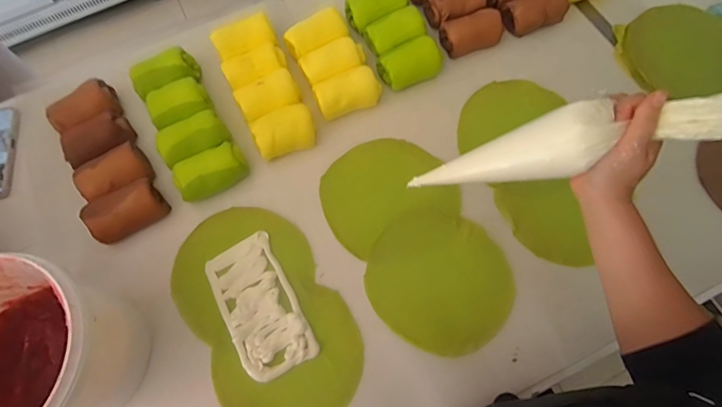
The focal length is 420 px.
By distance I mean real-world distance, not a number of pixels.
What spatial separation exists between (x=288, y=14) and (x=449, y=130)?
0.379 m

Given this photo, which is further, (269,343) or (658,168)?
(658,168)

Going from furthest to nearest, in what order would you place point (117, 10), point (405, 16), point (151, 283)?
point (117, 10)
point (405, 16)
point (151, 283)

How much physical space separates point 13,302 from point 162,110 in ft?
1.080

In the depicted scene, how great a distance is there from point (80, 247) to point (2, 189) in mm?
207

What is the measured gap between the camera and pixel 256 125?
65.9 cm

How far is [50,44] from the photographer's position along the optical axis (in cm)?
203.8

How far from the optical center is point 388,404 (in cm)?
56.1

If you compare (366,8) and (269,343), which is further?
(366,8)

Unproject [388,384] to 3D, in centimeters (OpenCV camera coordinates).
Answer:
(3.8, 24.6, 56.8)

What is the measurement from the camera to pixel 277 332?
584 mm

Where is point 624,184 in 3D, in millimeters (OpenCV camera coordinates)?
(265, -19, 422)

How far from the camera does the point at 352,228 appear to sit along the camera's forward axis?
637mm

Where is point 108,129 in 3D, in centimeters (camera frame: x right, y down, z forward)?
(-40.0, -11.7, 66.4)

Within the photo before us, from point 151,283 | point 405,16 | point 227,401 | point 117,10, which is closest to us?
point 227,401

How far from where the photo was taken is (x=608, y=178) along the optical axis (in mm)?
422

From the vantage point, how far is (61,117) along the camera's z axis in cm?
68.2

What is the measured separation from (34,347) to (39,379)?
0.134 feet

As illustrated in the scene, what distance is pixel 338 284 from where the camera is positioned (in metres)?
0.611

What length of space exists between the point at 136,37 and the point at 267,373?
2.078 metres

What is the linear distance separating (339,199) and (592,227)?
34.9cm

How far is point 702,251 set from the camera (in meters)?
0.665

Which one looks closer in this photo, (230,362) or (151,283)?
(230,362)
